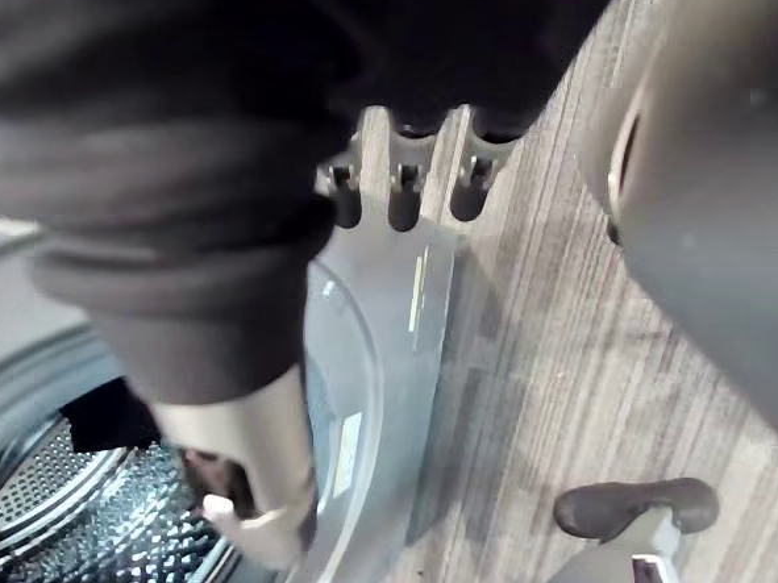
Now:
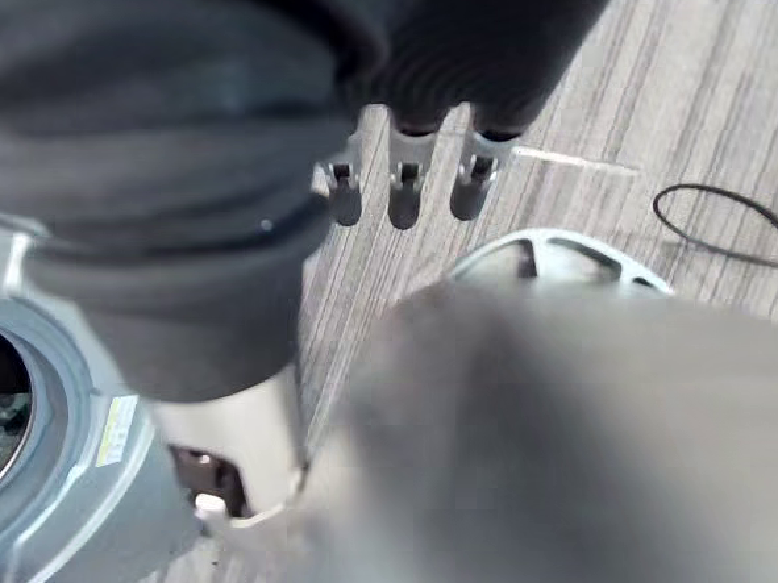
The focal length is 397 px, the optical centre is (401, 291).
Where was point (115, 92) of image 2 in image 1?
on the gripper
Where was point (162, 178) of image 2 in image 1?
on the gripper
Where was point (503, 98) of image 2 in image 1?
on the gripper
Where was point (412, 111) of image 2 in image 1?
on the gripper
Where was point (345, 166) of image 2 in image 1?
on the gripper
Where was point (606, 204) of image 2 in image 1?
out of view
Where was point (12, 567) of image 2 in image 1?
out of view
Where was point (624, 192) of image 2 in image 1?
out of view
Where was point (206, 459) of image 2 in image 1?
on the gripper
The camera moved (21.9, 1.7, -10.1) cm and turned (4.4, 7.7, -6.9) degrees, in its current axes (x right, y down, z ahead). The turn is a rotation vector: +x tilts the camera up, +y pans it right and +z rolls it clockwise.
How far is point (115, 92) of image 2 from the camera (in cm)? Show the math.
Same point in image 1: it moves with the camera, so can't triangulate
Depth ≈ 3.5 cm
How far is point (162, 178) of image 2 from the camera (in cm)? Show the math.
Same point in image 1: it moves with the camera, so can't triangulate
Depth ≈ 4.0 cm
